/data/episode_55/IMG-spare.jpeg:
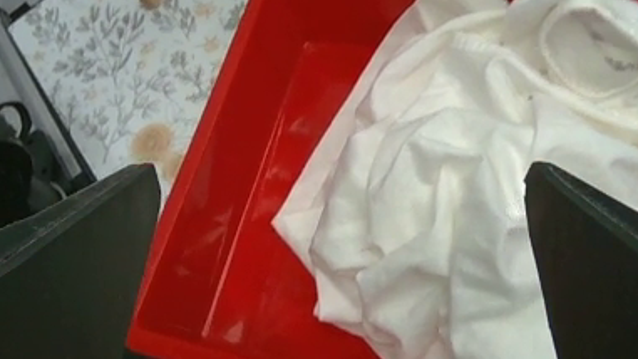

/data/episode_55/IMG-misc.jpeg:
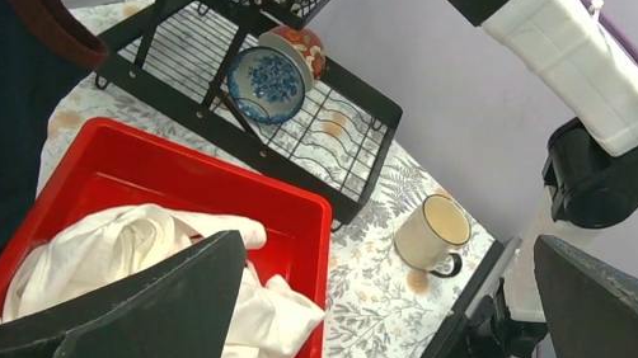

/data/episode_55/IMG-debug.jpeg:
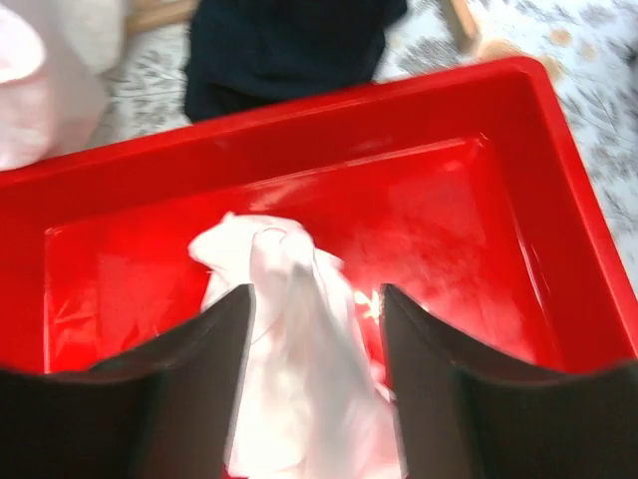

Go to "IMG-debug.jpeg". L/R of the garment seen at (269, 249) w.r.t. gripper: left
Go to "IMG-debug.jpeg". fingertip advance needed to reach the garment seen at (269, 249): 3.8in
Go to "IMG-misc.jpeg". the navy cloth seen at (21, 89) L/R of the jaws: left
